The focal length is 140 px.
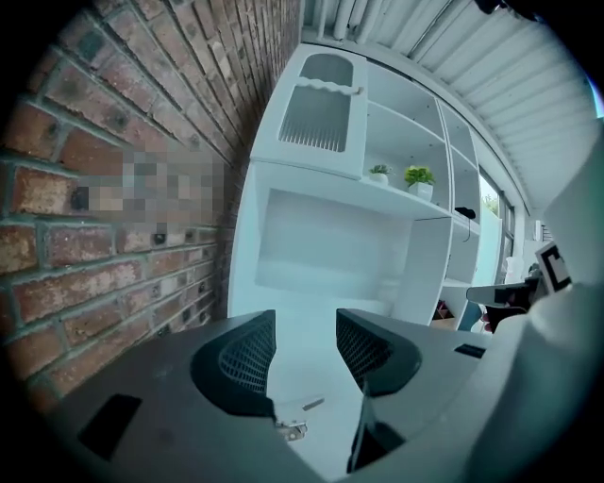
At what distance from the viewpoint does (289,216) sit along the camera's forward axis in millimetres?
672

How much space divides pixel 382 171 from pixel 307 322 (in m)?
0.650

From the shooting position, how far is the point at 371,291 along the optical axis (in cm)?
72.0

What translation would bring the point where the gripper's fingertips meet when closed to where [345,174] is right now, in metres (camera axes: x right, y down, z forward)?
(0.096, -0.226, 0.229)

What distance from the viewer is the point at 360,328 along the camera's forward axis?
0.220 feet

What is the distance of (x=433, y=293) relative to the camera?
0.410m

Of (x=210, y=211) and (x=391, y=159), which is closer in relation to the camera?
(x=210, y=211)

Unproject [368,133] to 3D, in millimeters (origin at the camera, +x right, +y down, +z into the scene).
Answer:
(270, -462, 496)

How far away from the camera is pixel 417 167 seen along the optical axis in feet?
1.318

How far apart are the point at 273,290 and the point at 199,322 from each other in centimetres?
30.8

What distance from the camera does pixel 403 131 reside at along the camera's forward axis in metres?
0.417

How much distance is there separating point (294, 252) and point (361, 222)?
1.222 ft

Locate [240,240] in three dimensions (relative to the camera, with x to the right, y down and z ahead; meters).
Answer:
(-0.167, -0.003, 0.347)

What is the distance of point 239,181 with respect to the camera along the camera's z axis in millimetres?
543

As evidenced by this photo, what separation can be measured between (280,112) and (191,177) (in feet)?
0.965

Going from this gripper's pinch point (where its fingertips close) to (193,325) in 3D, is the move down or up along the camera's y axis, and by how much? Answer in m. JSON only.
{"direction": "down", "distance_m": 0.221}

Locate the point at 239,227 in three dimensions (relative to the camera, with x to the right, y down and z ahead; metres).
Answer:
(-0.167, -0.034, 0.340)

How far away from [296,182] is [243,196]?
193 millimetres

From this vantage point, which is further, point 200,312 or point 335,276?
point 335,276

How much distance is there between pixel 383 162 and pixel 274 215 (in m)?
0.601

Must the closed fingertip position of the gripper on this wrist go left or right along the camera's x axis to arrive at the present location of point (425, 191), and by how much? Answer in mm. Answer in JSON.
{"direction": "right", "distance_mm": 398}

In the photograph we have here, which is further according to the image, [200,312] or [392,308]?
[392,308]

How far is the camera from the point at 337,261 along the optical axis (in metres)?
0.698

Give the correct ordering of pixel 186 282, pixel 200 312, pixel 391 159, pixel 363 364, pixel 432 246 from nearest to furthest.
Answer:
pixel 363 364 < pixel 186 282 < pixel 200 312 < pixel 432 246 < pixel 391 159

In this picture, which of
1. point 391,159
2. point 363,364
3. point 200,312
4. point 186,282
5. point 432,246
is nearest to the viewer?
point 363,364

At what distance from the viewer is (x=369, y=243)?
707 millimetres

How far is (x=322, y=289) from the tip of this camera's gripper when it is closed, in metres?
0.623
